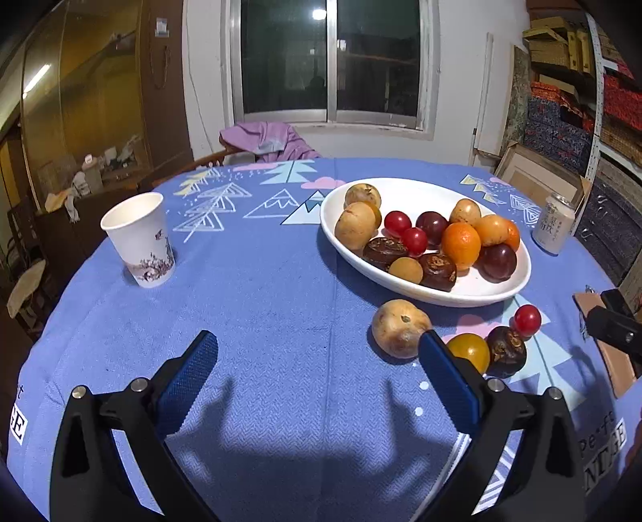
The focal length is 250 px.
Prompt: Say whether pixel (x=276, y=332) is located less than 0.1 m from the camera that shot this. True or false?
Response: false

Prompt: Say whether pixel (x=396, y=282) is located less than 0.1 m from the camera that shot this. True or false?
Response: false

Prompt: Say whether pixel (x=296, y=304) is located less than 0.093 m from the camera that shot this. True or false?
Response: false

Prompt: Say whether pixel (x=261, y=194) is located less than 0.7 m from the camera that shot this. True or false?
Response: true

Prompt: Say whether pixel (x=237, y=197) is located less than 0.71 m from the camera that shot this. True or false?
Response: true

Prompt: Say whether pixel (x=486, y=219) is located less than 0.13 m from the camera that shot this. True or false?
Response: false

